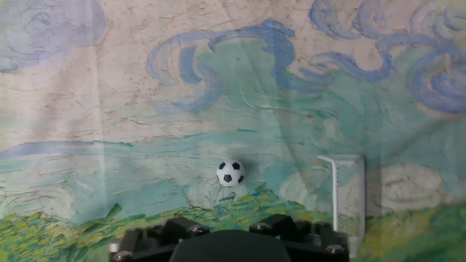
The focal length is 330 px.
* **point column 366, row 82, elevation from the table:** 0.0 cm
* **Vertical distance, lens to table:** 41.7 cm
